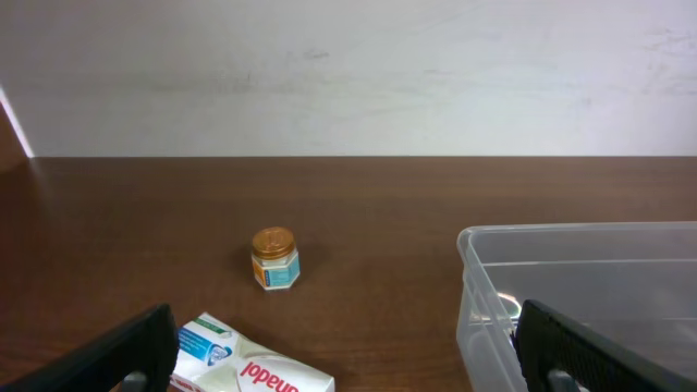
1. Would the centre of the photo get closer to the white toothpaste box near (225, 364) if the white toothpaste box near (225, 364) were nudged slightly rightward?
Yes
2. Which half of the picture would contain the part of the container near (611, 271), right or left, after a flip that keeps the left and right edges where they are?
Right
